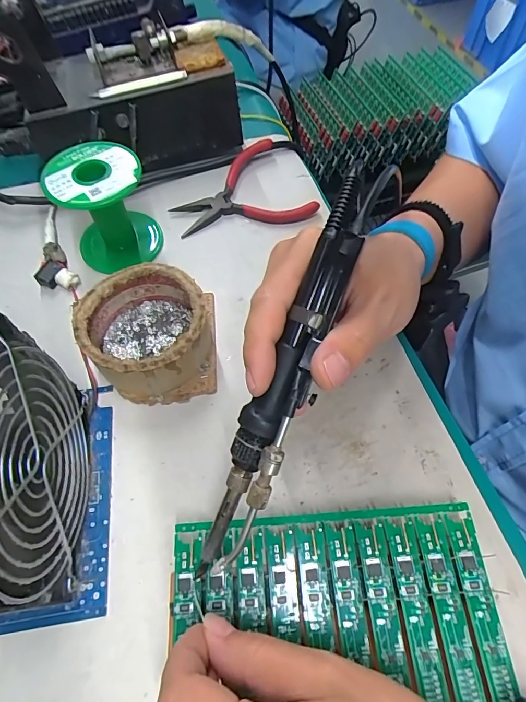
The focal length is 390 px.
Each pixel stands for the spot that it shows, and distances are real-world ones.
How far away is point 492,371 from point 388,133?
0.542m

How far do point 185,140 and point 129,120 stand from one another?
0.052 meters

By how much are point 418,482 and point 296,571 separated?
0.306 feet

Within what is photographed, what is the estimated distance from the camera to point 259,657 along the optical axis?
16.3 centimetres

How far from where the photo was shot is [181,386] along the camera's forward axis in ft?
0.899

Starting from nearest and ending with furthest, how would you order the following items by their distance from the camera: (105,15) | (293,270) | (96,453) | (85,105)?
1. (293,270)
2. (96,453)
3. (85,105)
4. (105,15)

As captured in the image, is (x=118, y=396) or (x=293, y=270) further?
(x=118, y=396)

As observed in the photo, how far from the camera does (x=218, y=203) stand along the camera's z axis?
1.157 ft

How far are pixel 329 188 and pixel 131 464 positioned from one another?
673mm

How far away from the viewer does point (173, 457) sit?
25.6 centimetres

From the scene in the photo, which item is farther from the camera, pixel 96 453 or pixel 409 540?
pixel 96 453

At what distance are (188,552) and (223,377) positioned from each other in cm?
11.4

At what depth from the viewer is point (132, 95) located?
327 millimetres

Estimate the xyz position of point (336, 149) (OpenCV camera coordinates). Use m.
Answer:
(0.131, -0.357, 0.697)

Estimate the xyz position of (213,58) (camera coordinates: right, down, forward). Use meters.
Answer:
(-0.042, -0.251, 0.338)

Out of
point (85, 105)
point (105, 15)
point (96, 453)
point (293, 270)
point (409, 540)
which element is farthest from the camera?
point (105, 15)

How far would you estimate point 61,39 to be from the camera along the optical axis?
1.283ft

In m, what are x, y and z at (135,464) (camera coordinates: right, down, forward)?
(-0.082, 0.073, 0.254)

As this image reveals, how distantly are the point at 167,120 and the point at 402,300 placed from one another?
27.1 centimetres

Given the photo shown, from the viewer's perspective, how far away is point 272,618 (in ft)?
0.666

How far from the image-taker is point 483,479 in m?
0.263

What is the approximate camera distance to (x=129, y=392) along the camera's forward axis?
10.72 inches

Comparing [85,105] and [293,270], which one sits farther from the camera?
[85,105]
